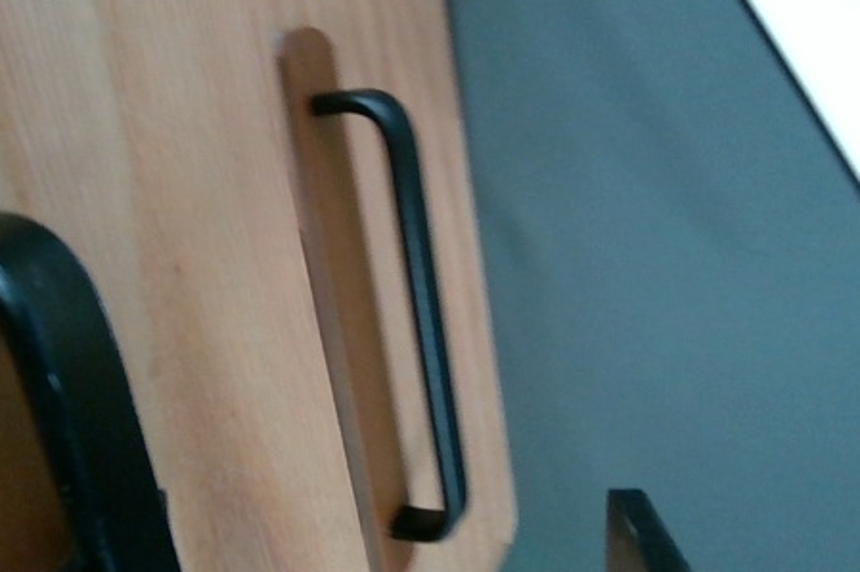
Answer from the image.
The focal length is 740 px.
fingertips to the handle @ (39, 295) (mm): 44 to the left; 53 up; 47 back
